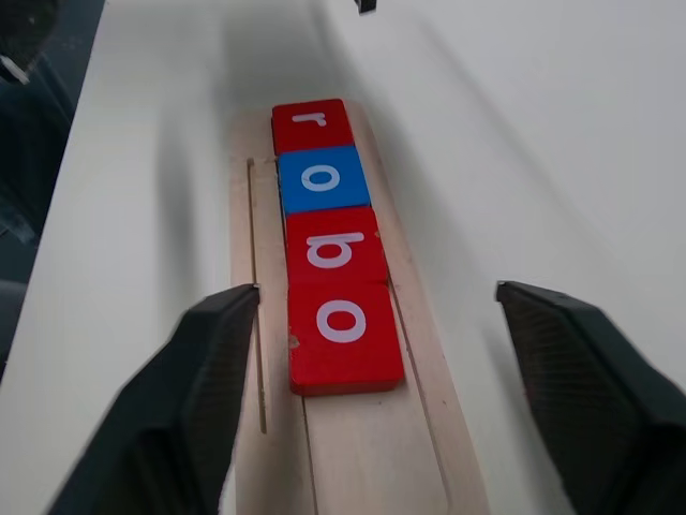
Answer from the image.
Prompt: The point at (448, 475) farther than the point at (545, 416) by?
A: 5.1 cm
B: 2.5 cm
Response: B

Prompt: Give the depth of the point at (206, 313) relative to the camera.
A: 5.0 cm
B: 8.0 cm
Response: B

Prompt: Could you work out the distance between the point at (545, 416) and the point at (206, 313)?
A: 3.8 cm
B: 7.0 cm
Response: B

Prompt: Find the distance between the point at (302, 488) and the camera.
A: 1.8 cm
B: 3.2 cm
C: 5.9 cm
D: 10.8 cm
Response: D

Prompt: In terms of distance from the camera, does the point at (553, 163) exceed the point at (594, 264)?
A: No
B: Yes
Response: B

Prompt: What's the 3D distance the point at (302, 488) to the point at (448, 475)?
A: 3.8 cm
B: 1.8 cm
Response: A

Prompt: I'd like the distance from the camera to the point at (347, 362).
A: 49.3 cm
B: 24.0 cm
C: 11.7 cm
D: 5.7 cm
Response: C

